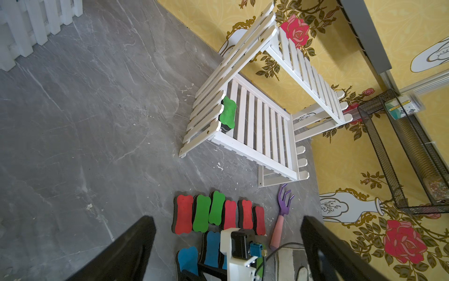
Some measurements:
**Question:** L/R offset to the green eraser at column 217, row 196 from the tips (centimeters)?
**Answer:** Left by 2 cm.

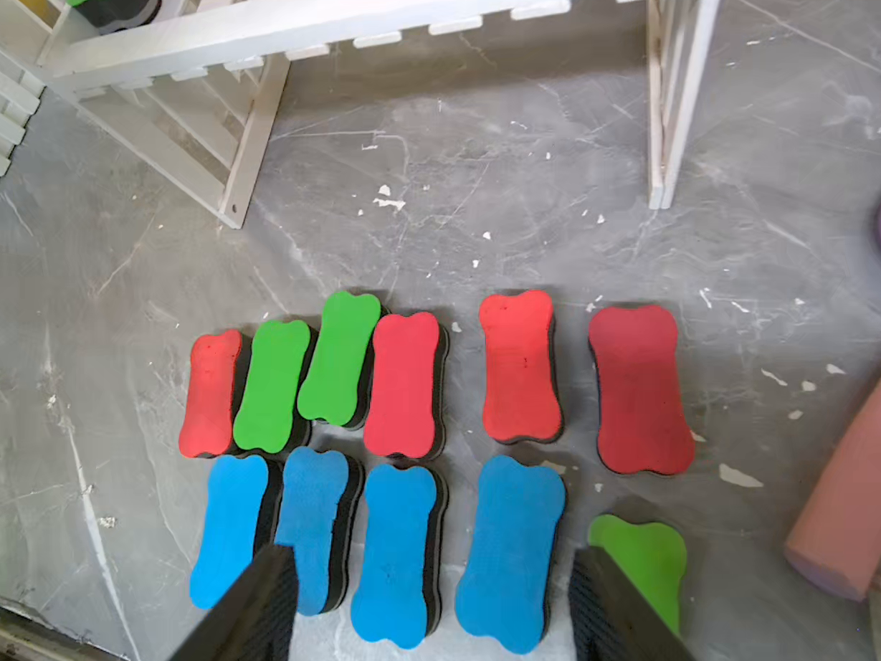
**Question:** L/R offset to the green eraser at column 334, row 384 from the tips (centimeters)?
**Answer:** Left by 5 cm.

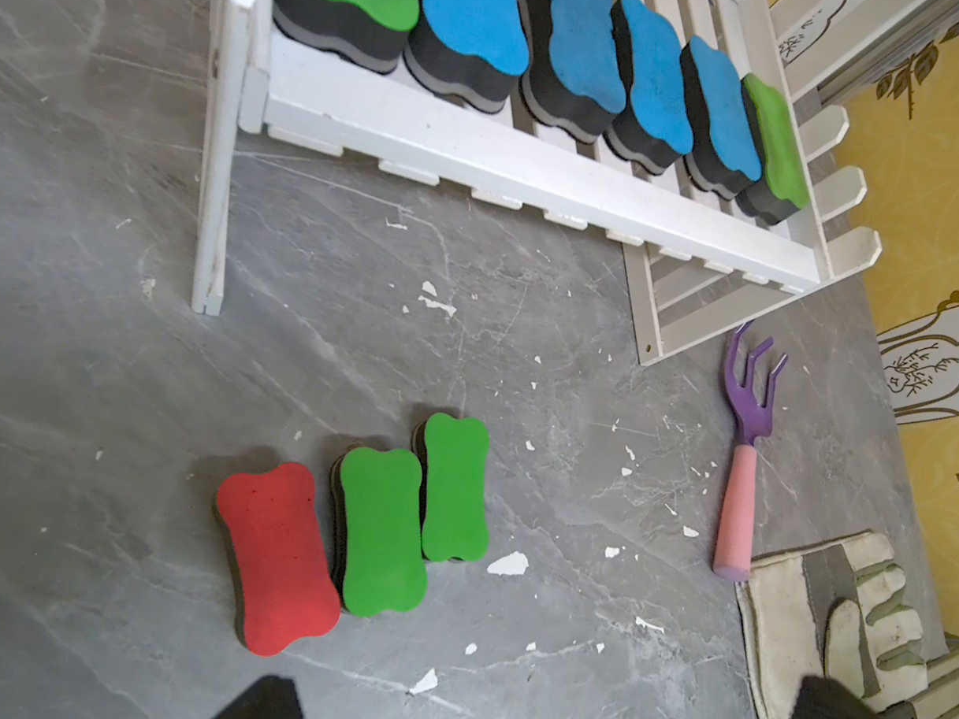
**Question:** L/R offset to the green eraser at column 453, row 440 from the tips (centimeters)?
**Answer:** Left by 4 cm.

